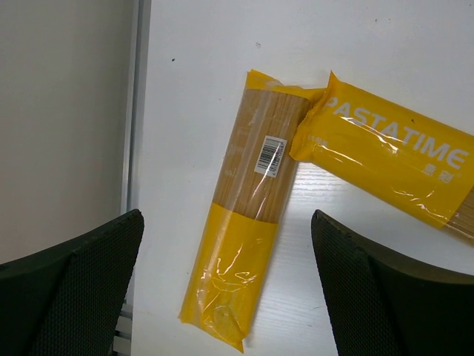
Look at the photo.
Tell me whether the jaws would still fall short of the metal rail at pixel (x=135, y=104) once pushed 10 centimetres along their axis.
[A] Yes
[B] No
[A] Yes
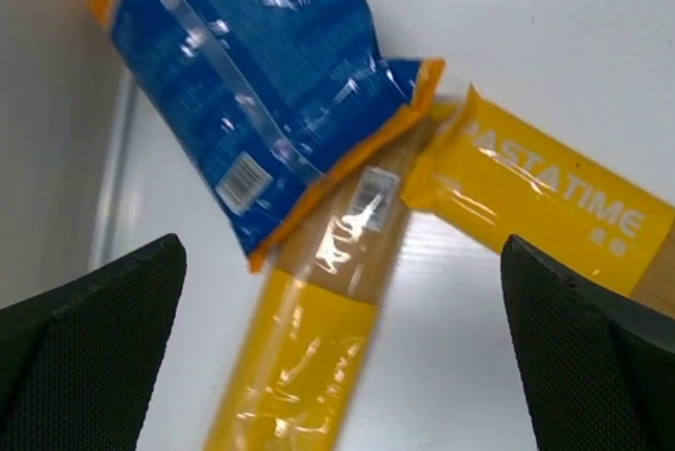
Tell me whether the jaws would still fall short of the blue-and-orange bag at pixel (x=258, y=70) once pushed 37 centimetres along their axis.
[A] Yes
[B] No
[B] No
